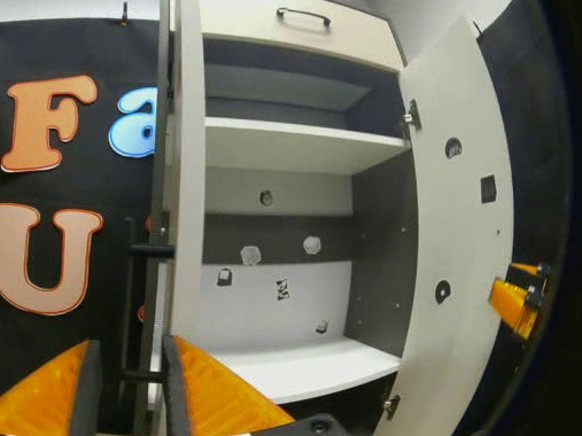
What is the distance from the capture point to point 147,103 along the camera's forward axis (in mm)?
933

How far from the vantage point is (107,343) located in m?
0.859

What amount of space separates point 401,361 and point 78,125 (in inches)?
42.12

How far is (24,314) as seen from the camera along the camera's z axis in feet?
2.649

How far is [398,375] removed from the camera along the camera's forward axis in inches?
25.75

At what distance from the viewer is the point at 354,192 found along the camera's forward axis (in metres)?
0.880

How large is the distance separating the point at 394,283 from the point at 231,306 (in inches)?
13.75

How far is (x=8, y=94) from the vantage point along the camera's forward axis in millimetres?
814

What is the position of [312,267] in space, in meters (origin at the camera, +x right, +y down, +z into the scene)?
(0.056, 0.128, 0.846)

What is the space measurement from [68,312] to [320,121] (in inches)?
34.67

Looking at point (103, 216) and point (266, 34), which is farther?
point (103, 216)

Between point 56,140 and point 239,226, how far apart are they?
0.622 m

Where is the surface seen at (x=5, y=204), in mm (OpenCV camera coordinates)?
(-797, -27, 802)

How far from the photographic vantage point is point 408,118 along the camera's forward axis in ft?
2.186

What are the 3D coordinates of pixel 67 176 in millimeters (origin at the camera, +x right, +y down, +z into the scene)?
(-609, -128, 861)

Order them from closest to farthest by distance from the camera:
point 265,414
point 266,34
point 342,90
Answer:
point 265,414
point 266,34
point 342,90

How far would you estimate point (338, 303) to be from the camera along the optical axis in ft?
2.874

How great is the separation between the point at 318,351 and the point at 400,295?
0.707 feet

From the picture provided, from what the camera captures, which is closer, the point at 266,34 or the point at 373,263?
the point at 266,34

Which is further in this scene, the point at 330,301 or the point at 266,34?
the point at 330,301

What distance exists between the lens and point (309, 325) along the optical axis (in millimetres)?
845

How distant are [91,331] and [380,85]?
0.999 metres

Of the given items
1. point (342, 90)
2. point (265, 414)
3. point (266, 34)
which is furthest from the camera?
point (342, 90)
